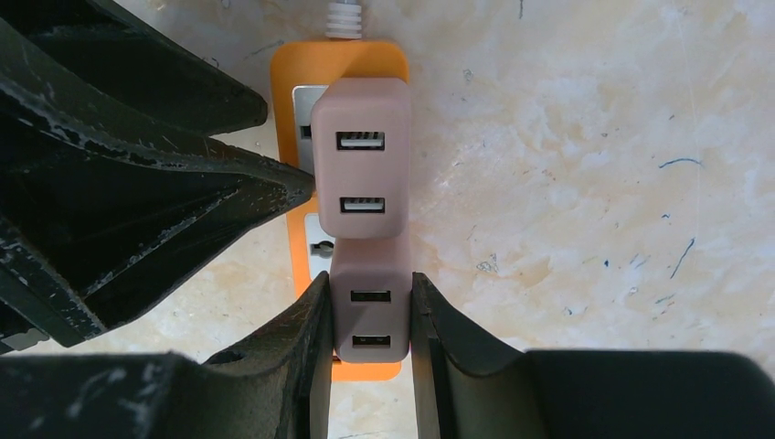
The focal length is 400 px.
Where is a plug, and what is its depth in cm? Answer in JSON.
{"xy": [362, 110], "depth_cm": 9.7}
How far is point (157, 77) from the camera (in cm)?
12.9
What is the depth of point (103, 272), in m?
0.097
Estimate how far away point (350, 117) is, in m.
0.097
